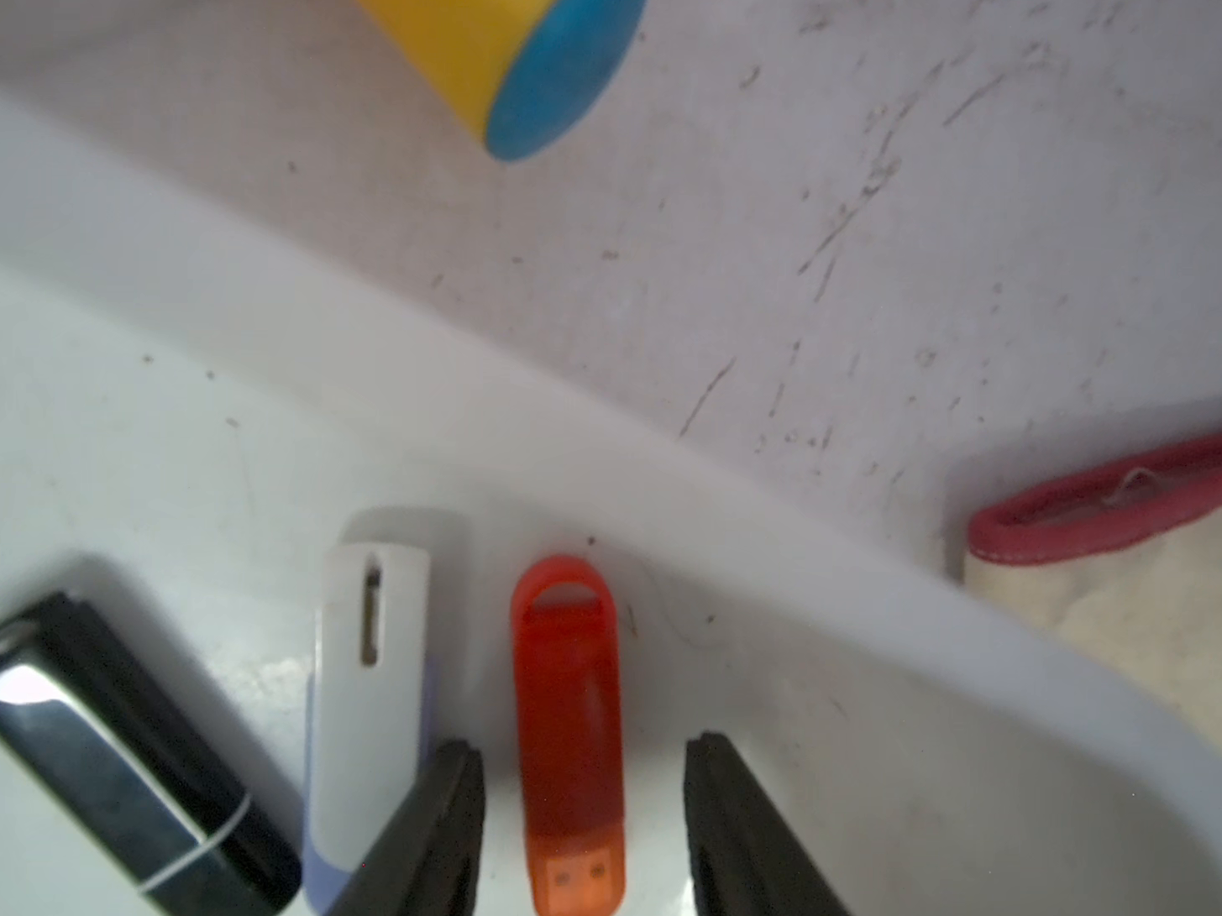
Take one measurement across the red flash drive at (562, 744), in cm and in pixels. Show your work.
True span ≈ 1.7 cm
Edges: (519, 746), (620, 742)
Apparent span = √((620 - 519)² + (746 - 742)²) = 101 px
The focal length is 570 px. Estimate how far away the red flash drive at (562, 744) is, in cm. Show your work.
Depth = focal length × true span / apparent span = 570 × 1.7 / 101 = 9.6 cm
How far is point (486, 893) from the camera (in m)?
0.10
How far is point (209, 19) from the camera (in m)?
0.07
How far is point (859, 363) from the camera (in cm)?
10.1
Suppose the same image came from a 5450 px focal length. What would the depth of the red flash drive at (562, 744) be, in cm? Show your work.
Depth = focal length × true span / apparent span = 5450 × 1.7 / 101 = 91.7 cm
